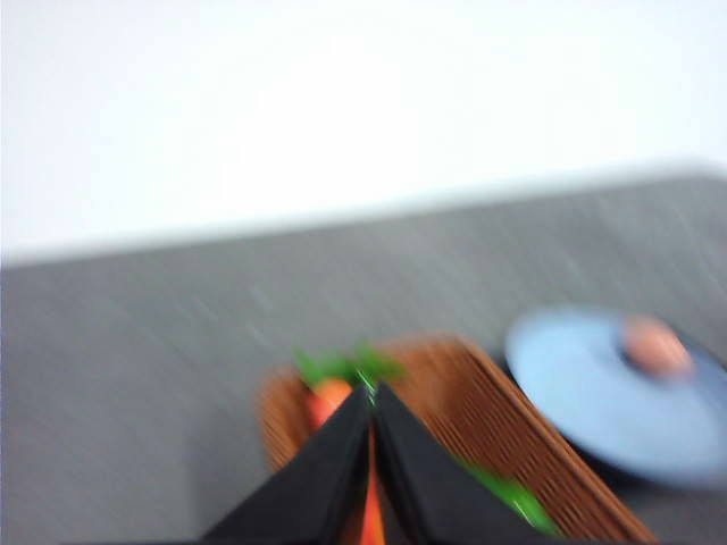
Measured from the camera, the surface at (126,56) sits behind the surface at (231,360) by 10 centimeters.
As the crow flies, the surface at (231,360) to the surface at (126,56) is 39 centimeters.
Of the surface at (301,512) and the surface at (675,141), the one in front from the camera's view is the surface at (301,512).
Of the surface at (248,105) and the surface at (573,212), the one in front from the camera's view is the surface at (248,105).
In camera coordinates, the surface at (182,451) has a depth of 42 centimeters.
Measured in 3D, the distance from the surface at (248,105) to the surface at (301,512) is 71 centimeters.
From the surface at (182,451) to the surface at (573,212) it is 70 centimeters.
